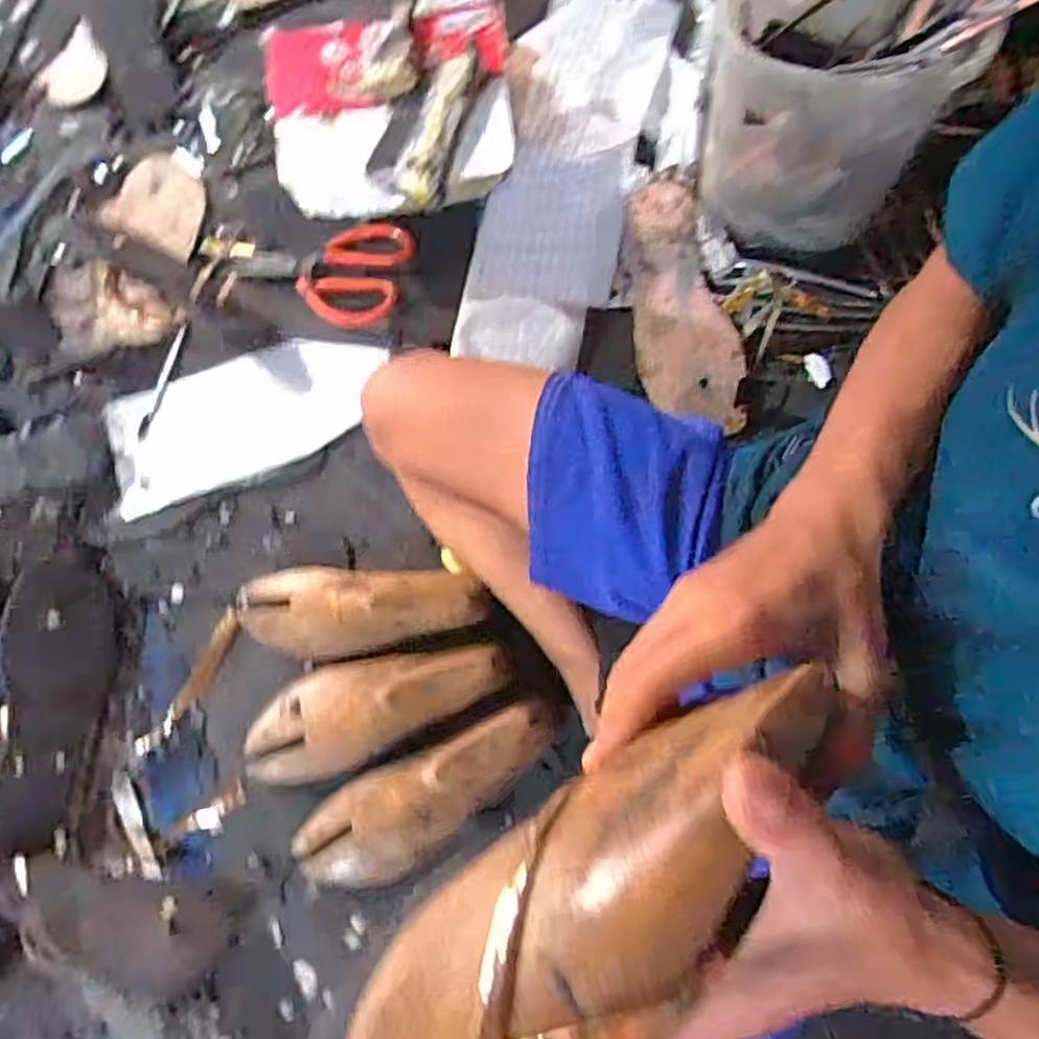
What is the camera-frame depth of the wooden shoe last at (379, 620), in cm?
62.4
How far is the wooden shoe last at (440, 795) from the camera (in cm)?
58.3
